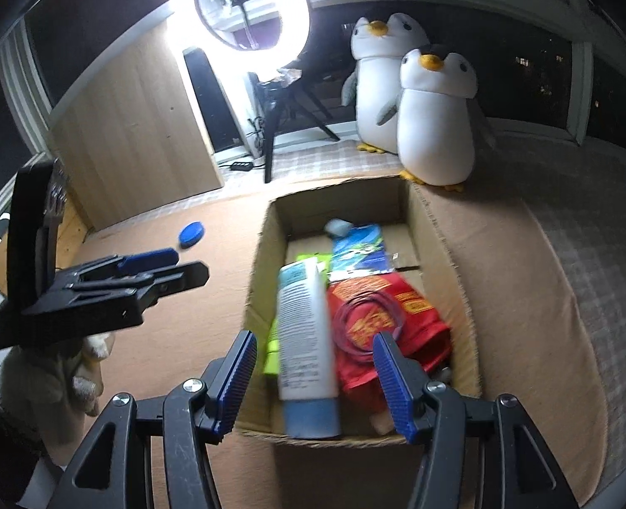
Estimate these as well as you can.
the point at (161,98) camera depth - 39.1 cm
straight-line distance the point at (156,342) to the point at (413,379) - 33.2 cm
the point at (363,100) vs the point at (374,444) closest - the point at (374,444)
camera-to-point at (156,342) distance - 28.7 cm
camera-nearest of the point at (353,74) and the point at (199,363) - the point at (199,363)
